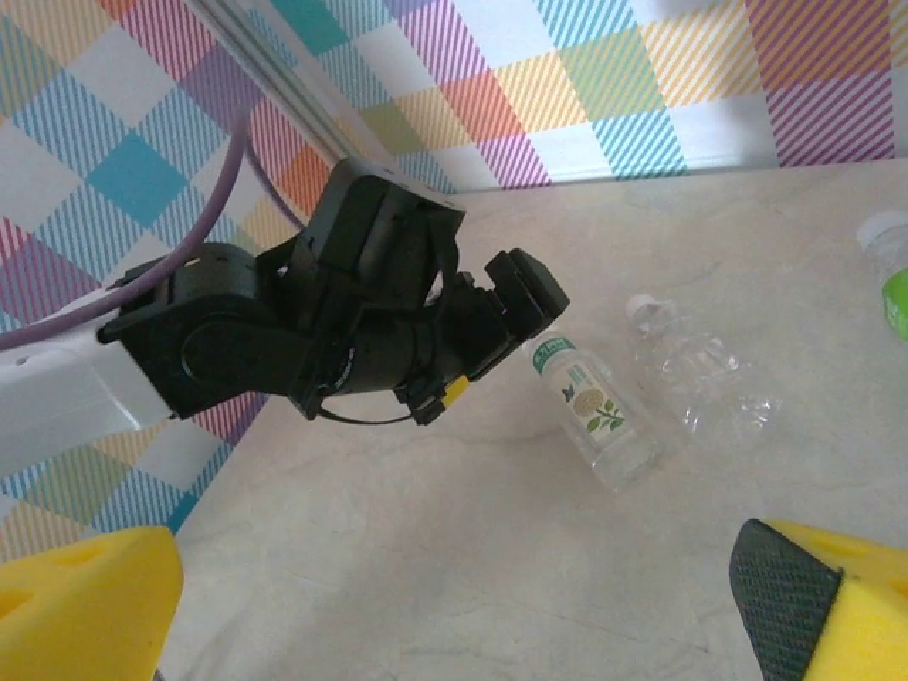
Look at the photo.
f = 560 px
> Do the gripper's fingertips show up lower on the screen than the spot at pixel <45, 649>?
no
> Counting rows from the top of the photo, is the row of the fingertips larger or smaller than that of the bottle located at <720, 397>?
larger
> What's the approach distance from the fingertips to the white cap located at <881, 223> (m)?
0.317
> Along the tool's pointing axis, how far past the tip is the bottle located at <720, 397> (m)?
0.294
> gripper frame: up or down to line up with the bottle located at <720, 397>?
down
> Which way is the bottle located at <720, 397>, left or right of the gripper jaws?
right
